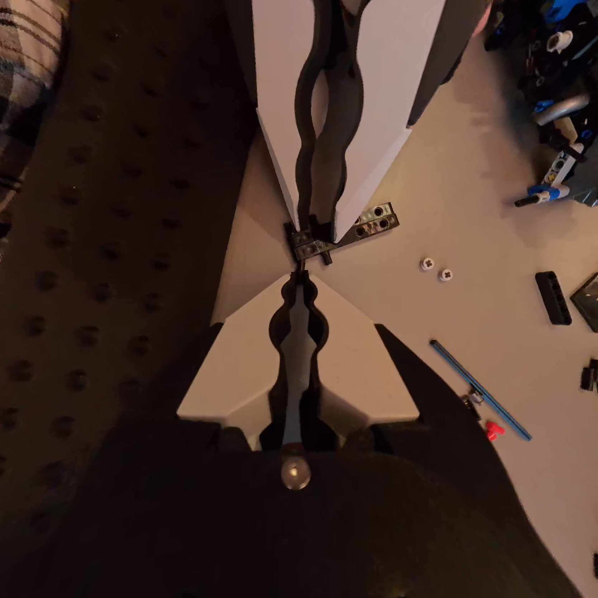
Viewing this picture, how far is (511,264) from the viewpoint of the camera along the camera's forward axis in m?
0.177

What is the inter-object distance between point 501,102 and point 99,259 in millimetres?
279

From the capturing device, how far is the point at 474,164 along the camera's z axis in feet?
0.578

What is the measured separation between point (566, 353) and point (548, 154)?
14.5 cm

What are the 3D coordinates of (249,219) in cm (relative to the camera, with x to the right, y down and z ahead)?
(-3.1, -4.9, 15.4)

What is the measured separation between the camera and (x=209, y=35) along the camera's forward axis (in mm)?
134

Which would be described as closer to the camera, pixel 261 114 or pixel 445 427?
pixel 445 427

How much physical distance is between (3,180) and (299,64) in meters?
0.160

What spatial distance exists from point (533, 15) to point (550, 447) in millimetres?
283

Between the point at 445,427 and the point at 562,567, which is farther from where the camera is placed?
the point at 562,567

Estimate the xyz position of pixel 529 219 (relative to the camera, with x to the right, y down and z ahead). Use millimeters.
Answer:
(165, -57, 180)

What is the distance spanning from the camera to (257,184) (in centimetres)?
15.6

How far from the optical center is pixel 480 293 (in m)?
0.173

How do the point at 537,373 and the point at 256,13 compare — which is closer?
the point at 256,13

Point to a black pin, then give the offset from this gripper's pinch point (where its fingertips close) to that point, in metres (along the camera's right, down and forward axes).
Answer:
[303,266], offset (0.002, -0.005, 0.002)

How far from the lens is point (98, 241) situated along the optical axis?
0.124 m

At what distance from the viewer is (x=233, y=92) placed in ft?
0.452

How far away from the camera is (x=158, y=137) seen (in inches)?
5.09
